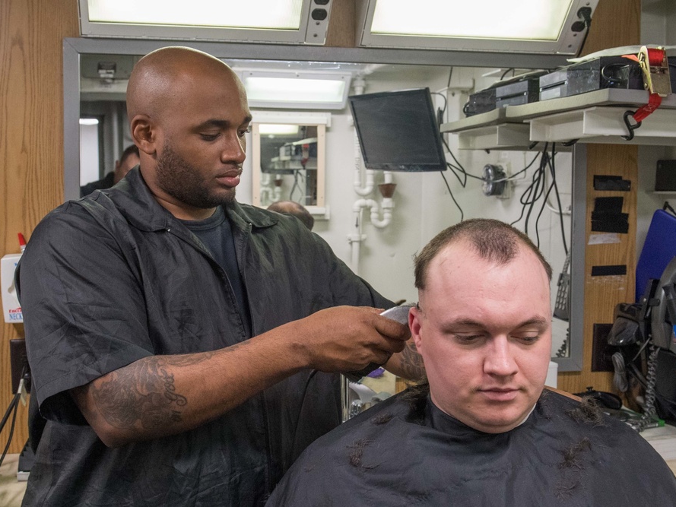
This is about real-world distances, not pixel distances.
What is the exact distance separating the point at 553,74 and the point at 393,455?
144cm

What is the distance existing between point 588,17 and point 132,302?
83.2 inches

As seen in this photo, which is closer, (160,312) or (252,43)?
(160,312)

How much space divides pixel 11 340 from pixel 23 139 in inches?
29.0

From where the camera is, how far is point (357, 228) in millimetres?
2854

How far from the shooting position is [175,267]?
1.54 meters

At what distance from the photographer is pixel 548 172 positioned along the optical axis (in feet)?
9.59

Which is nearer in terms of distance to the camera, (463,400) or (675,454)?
(463,400)

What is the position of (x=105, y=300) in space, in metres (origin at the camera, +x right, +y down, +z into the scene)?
(-0.48, 0.10, 1.38)

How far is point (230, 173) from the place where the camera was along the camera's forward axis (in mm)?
1609

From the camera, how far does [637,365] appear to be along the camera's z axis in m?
2.71

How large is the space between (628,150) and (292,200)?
1446mm

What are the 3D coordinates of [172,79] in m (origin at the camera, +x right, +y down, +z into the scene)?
(-0.40, -0.42, 1.60)

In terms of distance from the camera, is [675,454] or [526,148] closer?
[675,454]

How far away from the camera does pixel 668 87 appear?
202cm

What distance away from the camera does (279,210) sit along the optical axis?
2.80 m

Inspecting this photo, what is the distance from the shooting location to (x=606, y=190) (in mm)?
2829

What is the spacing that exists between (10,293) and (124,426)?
1.34 meters

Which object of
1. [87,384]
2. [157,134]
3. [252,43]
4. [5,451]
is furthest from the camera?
[252,43]

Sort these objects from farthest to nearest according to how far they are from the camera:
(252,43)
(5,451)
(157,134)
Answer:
(252,43) → (5,451) → (157,134)

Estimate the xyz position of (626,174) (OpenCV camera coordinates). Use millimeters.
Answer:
(1235, -338, 2853)

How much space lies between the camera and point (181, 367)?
132 cm

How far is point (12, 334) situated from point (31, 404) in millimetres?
1135
